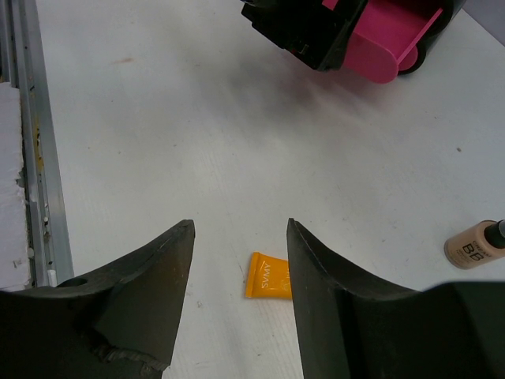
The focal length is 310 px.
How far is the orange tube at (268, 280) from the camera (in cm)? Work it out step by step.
Real size: about 3.9 cm
Edge pixels: (268, 298), (270, 257)
Size in the image = sqrt((270 - 268)^2 + (298 - 257)^2) = 41 px
Depth = focal length * real size / size in the image = 310 * 3.9 / 41 = 29.5 cm
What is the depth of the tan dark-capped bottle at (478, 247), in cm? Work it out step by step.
Real size: about 3.8 cm
Edge pixels: (471, 226), (484, 264)
Size in the image = sqrt((484 - 471)^2 + (264 - 226)^2) = 40 px
Depth = focal length * real size / size in the image = 310 * 3.8 / 40 = 29.4 cm
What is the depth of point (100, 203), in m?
0.34
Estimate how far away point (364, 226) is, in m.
0.34
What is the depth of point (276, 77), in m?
0.44
